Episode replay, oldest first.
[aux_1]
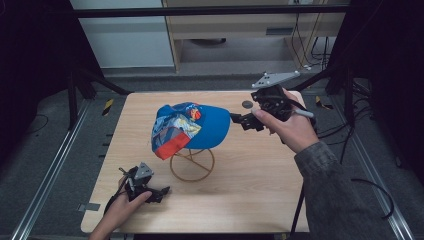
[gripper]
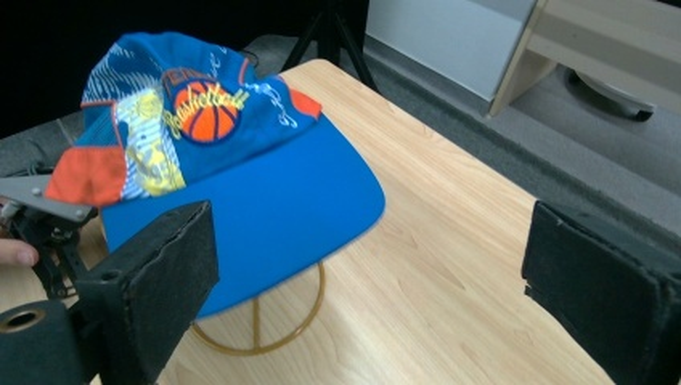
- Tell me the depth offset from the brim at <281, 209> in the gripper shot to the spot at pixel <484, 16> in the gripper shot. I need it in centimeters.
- 116.4 cm
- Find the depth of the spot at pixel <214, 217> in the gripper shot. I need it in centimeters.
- 16.4 cm
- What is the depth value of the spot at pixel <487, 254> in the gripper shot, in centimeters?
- 42.5 cm
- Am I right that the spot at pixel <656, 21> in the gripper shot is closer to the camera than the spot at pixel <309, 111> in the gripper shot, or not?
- no
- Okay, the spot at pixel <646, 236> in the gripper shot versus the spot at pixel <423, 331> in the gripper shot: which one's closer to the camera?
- the spot at pixel <423, 331> in the gripper shot
